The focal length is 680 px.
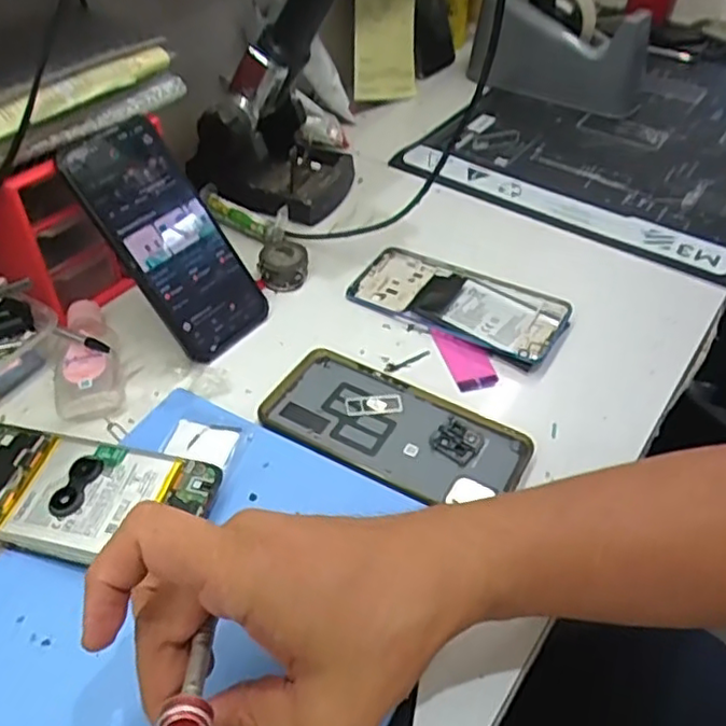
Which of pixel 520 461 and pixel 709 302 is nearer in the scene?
pixel 520 461

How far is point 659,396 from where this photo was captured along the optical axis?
1.532ft

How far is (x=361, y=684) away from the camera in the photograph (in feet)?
0.793

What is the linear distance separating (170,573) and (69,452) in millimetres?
196

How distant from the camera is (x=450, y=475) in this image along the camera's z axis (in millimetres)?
415

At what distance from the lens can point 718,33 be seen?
3.365 feet

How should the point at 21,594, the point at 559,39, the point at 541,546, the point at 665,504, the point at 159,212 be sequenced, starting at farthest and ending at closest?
the point at 559,39 > the point at 159,212 > the point at 21,594 > the point at 665,504 > the point at 541,546

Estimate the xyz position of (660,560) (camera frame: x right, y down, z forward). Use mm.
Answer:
(132, 88, 302)

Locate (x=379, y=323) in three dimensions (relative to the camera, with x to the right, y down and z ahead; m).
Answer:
(0.013, -0.030, 0.522)

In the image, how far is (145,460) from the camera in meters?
0.391

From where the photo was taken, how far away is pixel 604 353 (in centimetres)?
49.2

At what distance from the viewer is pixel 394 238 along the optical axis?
1.970 feet

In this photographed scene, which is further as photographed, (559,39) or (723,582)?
(559,39)

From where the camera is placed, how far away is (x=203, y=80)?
0.665 m

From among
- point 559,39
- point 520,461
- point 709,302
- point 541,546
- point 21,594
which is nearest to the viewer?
point 541,546

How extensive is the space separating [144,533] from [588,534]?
0.179m

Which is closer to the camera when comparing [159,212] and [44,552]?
[44,552]

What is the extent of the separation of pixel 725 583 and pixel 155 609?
254 millimetres

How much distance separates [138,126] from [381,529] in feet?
1.153

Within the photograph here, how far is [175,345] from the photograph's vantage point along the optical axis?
0.481m

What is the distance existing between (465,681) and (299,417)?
0.617 ft

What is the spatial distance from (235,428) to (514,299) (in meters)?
0.242

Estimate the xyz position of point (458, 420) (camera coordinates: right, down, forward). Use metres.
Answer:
(0.062, 0.038, 0.442)
